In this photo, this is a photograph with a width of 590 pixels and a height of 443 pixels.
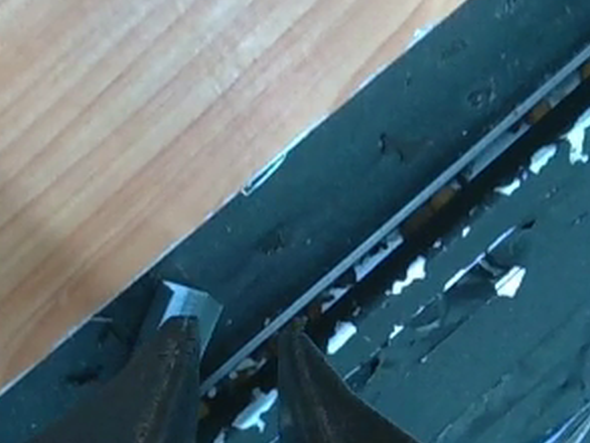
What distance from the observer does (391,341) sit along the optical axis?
17.1 centimetres

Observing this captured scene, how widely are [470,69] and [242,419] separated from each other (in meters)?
0.094

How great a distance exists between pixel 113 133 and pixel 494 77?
0.094 metres

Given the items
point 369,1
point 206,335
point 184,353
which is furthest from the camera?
point 206,335

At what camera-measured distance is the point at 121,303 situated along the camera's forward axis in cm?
16.3

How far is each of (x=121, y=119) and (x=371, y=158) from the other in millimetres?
65

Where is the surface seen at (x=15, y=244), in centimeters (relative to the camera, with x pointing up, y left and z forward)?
(-0.4, 4.9, 13.3)

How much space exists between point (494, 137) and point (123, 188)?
9.5 centimetres

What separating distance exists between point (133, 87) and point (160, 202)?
0.021 meters

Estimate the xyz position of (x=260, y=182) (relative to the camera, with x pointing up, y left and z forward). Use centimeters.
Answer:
(0.8, 0.7, 16.6)

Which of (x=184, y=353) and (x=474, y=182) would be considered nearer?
(x=184, y=353)

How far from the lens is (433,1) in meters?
0.153

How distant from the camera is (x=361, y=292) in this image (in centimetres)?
17.1

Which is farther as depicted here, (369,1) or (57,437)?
(369,1)

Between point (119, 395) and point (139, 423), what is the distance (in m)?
0.011

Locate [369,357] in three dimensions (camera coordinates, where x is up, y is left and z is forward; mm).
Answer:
(-29, -16, 170)

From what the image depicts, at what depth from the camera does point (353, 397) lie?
10.5 centimetres

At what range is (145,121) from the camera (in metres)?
0.137

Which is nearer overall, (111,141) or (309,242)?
(111,141)

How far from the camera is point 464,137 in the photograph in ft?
0.618

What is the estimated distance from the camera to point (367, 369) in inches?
6.72

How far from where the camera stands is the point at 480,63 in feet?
0.603

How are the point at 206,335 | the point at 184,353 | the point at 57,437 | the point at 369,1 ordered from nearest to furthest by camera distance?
the point at 57,437 < the point at 184,353 < the point at 369,1 < the point at 206,335
